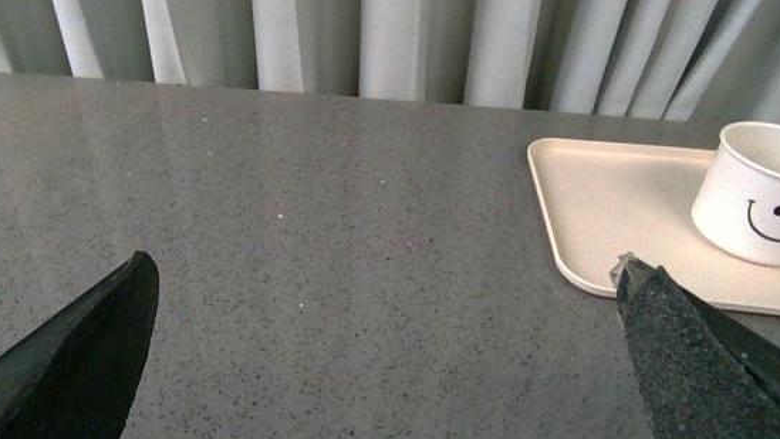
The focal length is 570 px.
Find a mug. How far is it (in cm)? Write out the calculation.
Position in the image: (740, 202)
Endpoints: (739, 122), (739, 257)
Size in pixels = 257 − 122 = 135 px
Actual size ≈ 10.8 cm
Distance = focal length × actual size ÷ size in pixels = 570 × 10.8 ÷ 135 = 45.6 cm
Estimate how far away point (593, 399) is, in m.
0.341
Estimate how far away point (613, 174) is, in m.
0.559
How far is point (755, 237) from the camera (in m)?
0.428
